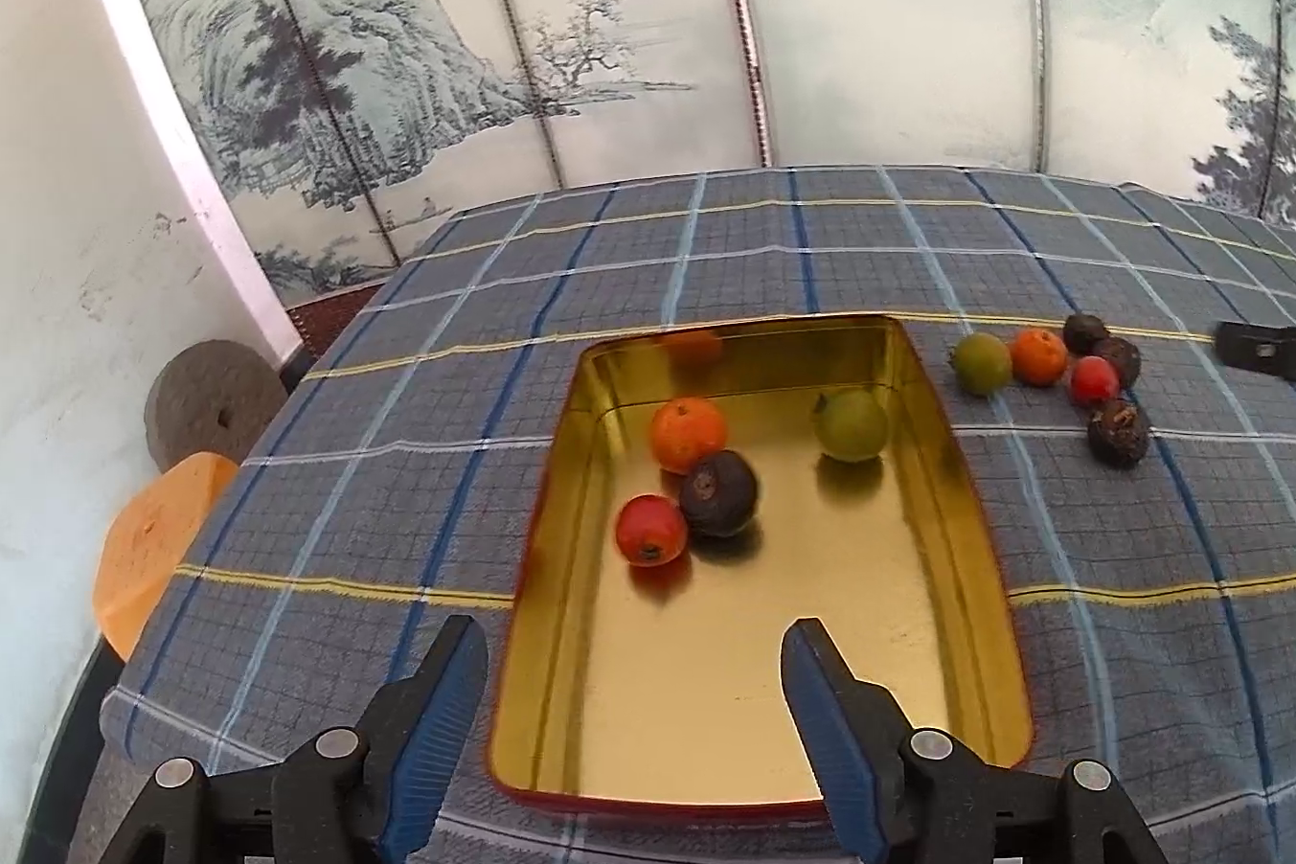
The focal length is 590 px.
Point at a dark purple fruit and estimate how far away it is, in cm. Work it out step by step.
Position in the image: (716, 496)
Edge pixels: (702, 459), (736, 533)
Size in the image = sqrt((736 - 702)^2 + (533 - 459)^2) = 81 px
True size: about 3.7 cm
Distance = focal length * true size / size in the image = 590 * 3.7 / 81 = 27.0 cm
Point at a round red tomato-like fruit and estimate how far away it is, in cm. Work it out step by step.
Position in the image: (652, 527)
Edge pixels: (615, 530), (687, 530)
Size in the image = 687 - 615 = 72 px
True size: about 3.1 cm
Distance = focal length * true size / size in the image = 590 * 3.1 / 72 = 25.4 cm
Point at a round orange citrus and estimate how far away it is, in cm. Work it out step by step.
Position in the image: (689, 427)
Edge pixels: (652, 452), (719, 409)
Size in the image = sqrt((719 - 652)^2 + (452 - 409)^2) = 80 px
True size: about 3.9 cm
Distance = focal length * true size / size in the image = 590 * 3.9 / 80 = 28.8 cm
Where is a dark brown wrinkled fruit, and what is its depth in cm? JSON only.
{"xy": [1120, 427], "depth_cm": 22.8}
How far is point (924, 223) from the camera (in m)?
0.448
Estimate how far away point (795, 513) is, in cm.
27.1
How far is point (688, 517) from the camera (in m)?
0.263
